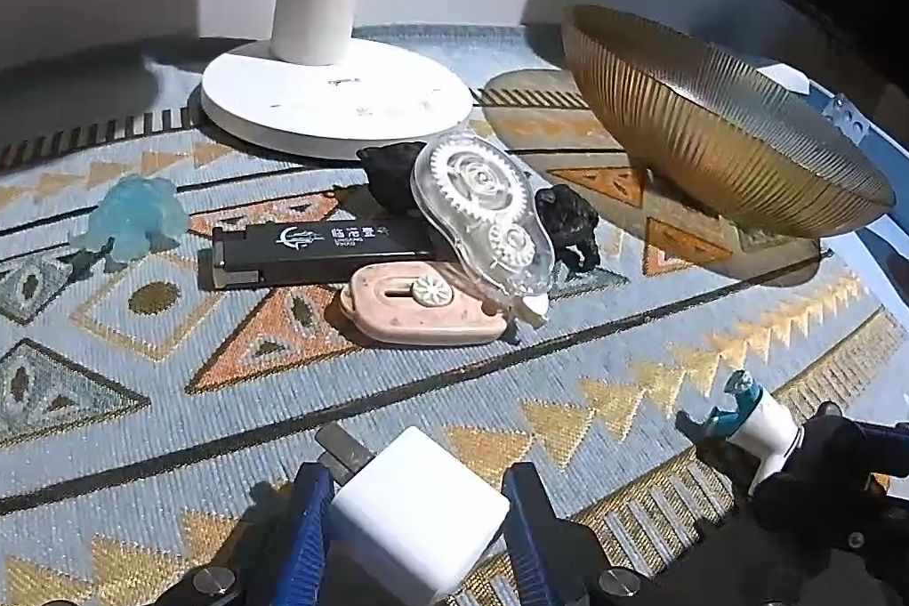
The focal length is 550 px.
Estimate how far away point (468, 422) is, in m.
0.165
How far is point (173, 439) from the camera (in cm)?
14.1
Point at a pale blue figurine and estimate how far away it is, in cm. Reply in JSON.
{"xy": [140, 214], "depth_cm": 17.9}
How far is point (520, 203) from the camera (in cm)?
20.0
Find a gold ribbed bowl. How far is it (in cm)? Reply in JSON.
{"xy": [737, 142], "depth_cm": 21.9}
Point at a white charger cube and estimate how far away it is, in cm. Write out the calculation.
Position in the image: (416, 515)
Endpoints: (358, 472), (473, 566)
Apparent size = √((473 - 358)² + (566 - 472)²) = 149 px
Actual size ≈ 2.9 cm
Distance = focal length · actual size / apparent size = 550 · 2.9 / 149 = 10.7 cm
